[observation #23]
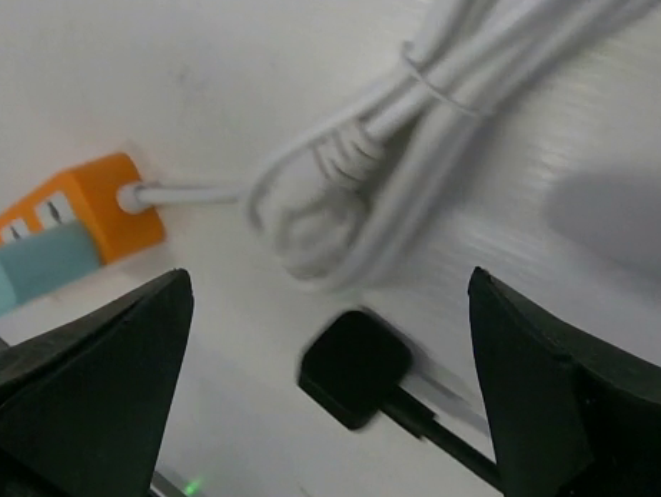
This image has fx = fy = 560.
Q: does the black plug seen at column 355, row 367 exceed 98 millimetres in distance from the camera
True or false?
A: true
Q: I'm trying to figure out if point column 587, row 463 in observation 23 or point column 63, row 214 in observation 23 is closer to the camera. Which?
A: point column 587, row 463 in observation 23
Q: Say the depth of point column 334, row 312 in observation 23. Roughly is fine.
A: approximately 234 millimetres
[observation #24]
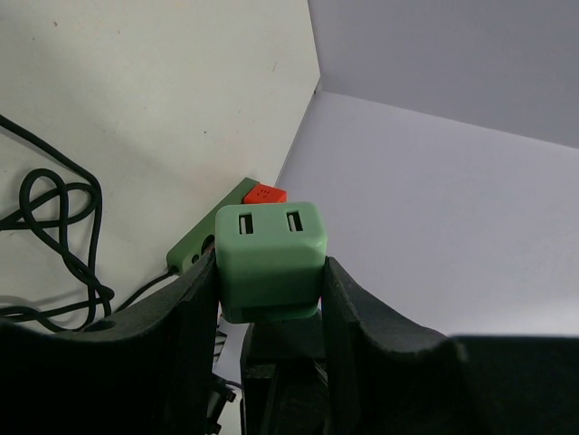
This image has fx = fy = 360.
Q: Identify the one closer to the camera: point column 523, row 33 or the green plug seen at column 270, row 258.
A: the green plug seen at column 270, row 258
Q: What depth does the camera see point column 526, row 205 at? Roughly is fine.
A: approximately 810 millimetres
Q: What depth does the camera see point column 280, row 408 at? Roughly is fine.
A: approximately 132 millimetres
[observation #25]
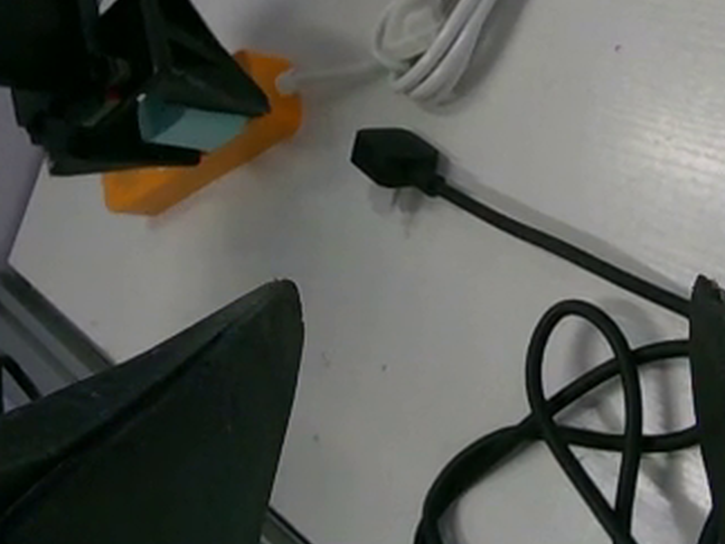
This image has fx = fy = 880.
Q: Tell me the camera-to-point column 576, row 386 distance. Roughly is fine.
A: approximately 351 millimetres
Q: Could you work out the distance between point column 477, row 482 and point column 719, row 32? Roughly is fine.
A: approximately 222 millimetres
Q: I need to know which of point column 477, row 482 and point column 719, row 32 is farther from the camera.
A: point column 477, row 482
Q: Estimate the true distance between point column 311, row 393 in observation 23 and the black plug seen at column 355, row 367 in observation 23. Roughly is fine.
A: approximately 20 millimetres
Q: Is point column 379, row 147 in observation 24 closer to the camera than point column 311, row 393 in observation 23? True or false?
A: false
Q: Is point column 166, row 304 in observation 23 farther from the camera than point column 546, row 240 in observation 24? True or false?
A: false
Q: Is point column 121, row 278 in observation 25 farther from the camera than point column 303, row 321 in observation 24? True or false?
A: true
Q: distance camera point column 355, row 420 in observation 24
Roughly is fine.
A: approximately 75 millimetres
